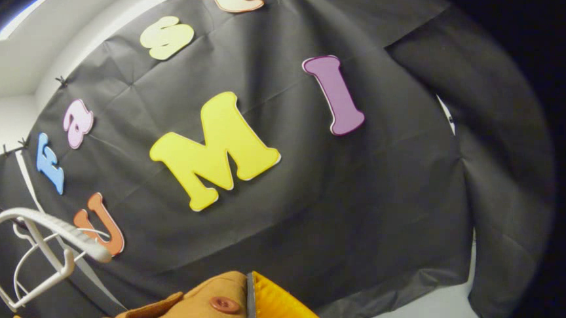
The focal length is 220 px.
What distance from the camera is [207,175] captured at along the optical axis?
0.611 meters

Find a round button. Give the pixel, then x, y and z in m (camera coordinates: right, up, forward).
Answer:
(225, 305), at (-0.023, -0.073, 0.069)

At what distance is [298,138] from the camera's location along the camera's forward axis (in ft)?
2.055

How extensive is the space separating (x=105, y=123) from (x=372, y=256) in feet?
3.920

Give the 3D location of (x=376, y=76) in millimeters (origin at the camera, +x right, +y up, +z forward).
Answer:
(327, 328, 617)

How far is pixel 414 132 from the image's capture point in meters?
0.623

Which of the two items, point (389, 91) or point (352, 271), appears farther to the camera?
point (352, 271)

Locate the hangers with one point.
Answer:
[37,243]

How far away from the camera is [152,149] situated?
596mm

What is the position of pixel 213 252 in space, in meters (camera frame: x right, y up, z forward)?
(-0.225, -0.354, 0.612)

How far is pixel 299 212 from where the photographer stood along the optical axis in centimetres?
64.0

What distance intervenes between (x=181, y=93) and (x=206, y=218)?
477 millimetres

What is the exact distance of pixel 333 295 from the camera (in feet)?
2.403

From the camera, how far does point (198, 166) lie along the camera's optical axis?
0.608 meters

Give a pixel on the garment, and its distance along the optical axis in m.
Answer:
(188,311), 0.059 m

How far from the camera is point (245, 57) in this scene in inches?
24.24

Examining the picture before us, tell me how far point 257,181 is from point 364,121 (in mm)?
406

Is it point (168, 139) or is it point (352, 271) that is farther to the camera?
point (352, 271)

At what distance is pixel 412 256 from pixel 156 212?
1.068 metres
